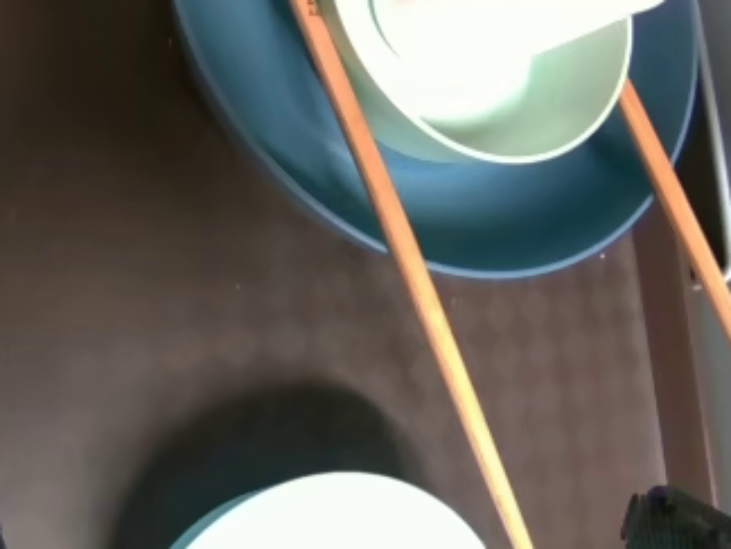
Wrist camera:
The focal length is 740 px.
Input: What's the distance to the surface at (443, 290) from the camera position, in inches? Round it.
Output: 11
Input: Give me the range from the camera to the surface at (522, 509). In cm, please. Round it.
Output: 28
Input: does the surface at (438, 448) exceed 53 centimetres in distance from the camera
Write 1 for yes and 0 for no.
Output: 0
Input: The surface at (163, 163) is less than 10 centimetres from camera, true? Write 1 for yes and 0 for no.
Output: 0
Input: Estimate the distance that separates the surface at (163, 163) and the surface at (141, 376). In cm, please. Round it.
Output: 7
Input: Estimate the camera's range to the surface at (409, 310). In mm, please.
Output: 272
